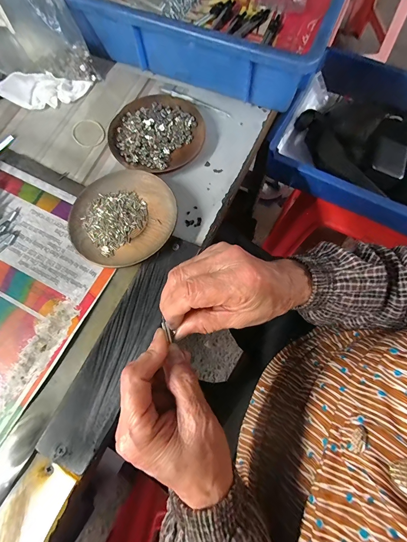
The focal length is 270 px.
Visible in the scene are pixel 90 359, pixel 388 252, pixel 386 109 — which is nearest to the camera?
pixel 90 359

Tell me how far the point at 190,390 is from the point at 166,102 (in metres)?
0.343

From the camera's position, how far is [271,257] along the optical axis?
510 mm

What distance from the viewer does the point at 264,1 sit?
0.426m

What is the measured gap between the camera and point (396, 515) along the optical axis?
0.160 metres

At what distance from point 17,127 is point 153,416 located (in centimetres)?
39.2

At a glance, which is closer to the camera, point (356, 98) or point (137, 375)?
point (137, 375)

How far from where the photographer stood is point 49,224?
309mm

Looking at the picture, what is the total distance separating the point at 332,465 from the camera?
8.41 inches

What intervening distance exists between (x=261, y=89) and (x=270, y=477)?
0.436 meters

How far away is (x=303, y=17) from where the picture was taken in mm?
405

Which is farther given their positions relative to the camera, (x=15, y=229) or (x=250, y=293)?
(x=15, y=229)

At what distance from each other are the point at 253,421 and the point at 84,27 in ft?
1.774

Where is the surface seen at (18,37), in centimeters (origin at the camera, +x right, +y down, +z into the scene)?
(-24.7, -31.2, 36.3)

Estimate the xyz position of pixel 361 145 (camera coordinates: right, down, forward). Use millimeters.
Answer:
(309, -247, 531)

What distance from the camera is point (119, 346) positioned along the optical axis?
259 mm

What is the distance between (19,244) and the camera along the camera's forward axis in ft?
0.990

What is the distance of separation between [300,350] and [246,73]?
1.111ft

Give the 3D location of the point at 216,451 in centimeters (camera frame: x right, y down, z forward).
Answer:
(0.9, 12.3, 18.5)

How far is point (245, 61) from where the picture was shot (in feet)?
0.985

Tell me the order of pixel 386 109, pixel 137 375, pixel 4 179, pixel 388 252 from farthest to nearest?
pixel 386 109
pixel 4 179
pixel 388 252
pixel 137 375

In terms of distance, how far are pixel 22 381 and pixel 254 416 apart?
0.255 m

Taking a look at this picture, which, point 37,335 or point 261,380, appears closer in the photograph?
point 37,335
